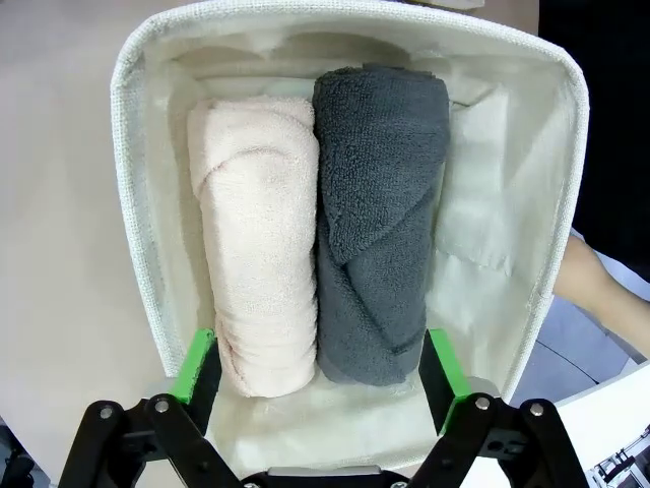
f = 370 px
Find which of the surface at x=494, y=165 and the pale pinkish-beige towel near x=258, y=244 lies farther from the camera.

The surface at x=494, y=165.

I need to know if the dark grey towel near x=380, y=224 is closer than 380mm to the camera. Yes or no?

Yes.

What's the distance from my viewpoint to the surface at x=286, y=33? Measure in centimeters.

Around 14.7cm.

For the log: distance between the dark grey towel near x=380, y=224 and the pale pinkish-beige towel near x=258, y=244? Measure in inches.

Around 2.6in.

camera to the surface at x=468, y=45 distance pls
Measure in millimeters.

Around 155mm.

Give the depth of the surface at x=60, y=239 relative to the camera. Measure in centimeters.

Around 23.7cm.

